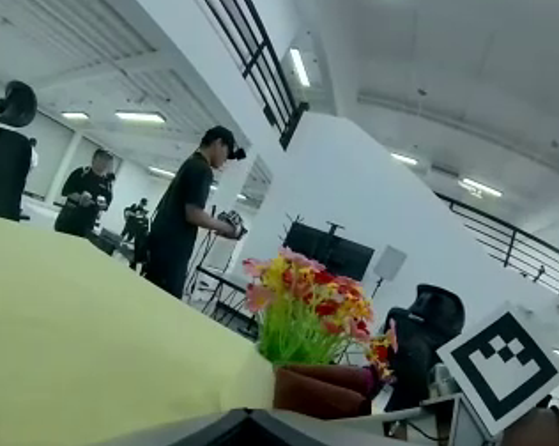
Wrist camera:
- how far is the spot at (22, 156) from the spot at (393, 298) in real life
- About 4.00 m
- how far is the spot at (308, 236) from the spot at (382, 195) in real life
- About 1.33 m
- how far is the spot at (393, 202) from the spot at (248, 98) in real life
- About 2.48 m
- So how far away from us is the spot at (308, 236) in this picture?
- About 3.76 m
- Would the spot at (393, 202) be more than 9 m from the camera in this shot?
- Nope
